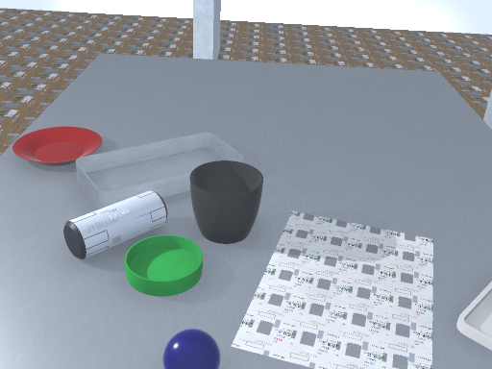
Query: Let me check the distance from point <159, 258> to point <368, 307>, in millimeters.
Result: approx. 270 mm
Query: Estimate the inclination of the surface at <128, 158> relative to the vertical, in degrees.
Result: approx. 1 deg
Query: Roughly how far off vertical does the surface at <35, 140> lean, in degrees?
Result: approx. 60 deg
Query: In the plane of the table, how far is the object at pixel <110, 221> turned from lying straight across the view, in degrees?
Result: approx. 43 deg
